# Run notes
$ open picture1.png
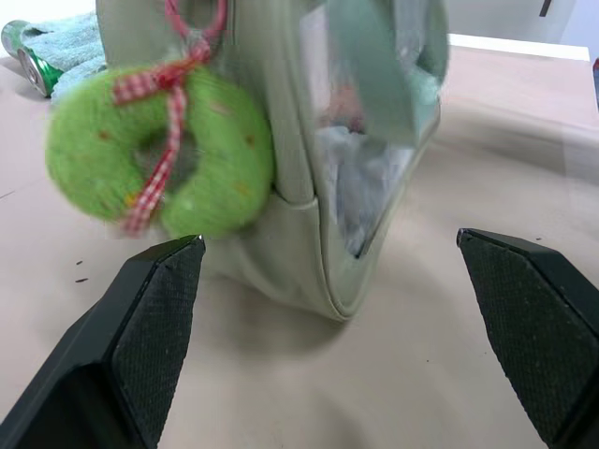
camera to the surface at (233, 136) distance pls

108 mm

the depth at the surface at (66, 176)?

113 mm

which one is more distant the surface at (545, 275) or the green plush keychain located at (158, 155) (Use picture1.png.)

the green plush keychain located at (158, 155)

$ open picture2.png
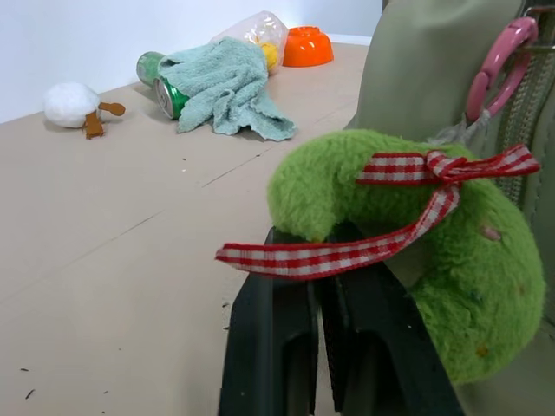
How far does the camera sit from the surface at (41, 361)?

171 mm

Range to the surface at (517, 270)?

67 mm

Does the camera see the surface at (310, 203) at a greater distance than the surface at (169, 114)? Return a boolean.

false

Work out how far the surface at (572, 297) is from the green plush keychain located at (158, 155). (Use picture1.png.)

113 mm

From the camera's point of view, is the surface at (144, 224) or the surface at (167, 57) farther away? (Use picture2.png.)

the surface at (167, 57)

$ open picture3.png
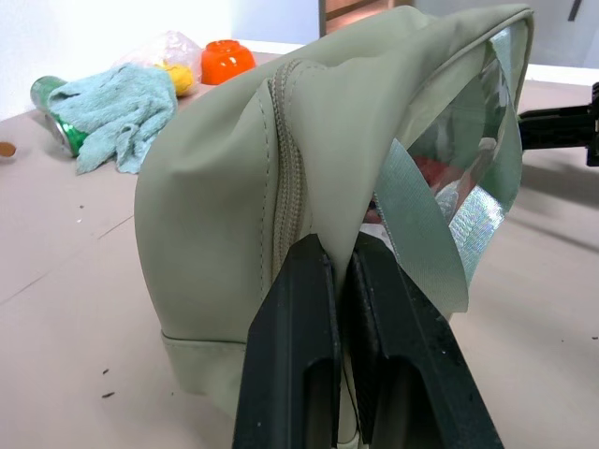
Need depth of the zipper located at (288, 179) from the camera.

102 mm

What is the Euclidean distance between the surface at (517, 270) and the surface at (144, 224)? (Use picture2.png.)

239 mm

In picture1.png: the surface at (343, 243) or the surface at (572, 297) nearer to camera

the surface at (572, 297)

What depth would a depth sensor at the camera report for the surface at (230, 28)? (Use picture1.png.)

107 mm

